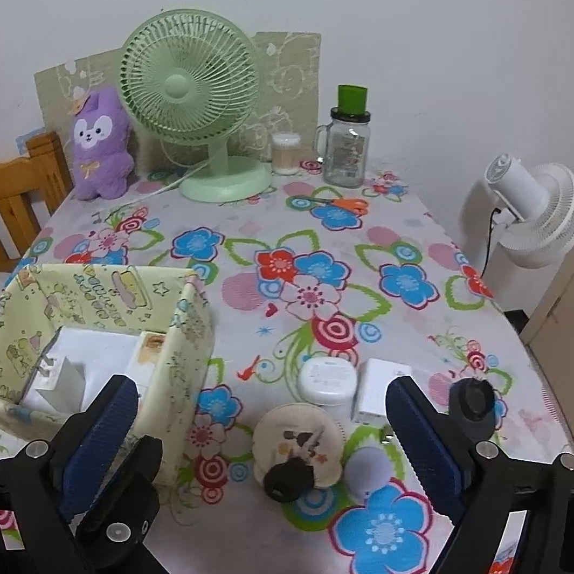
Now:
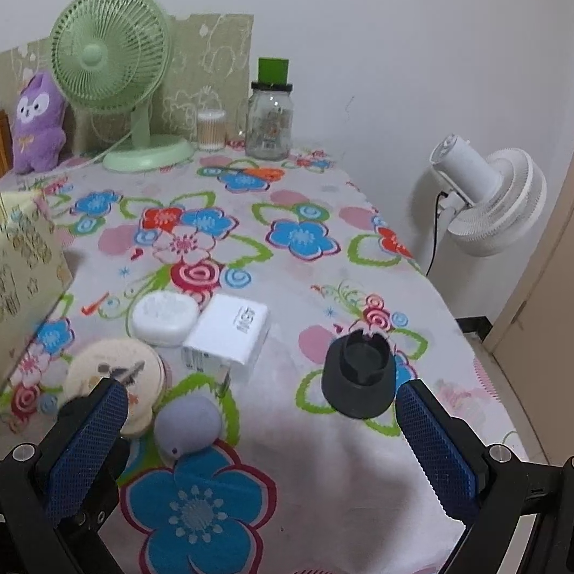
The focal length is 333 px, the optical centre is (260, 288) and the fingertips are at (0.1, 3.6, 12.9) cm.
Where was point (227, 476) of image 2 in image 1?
[400, 502]
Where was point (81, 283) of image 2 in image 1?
[224, 345]
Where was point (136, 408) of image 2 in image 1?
[327, 465]
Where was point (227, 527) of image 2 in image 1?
[405, 537]
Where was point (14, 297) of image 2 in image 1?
[189, 383]
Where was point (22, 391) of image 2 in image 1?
[204, 464]
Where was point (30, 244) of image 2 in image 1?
[195, 328]
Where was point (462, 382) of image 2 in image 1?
[536, 410]
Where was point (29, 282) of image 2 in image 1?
[196, 363]
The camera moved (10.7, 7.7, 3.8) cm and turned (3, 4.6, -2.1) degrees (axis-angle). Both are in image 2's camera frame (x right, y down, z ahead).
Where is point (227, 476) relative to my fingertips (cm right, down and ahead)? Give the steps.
Same point in image 1: (400, 502)
Lens distortion: too large to triangulate
Estimated depth ≈ 16.6 cm
Right of the camera ≈ -1.9 cm
Down from the camera ≈ 10.6 cm
Offset = (right, down, depth) − fingertips = (-1.9, 10.6, 16.6) − (0.1, 3.6, 12.9) = (-2.0, 7.0, 3.7) cm
Would the fingertips close on that exact spot? no
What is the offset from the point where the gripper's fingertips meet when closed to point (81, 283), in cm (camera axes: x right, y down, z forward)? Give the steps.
Same point in image 1: (224, 345)
Lens distortion: too large to triangulate
Estimated depth ≈ 28.5 cm
Right of the camera ≈ -17.2 cm
Down from the camera ≈ -0.4 cm
Offset = (right, down, depth) − fingertips = (-17.2, -0.4, 28.5) − (0.1, 3.6, 12.9) = (-17.3, -4.0, 15.6) cm
Would the fingertips close on that exact spot? no
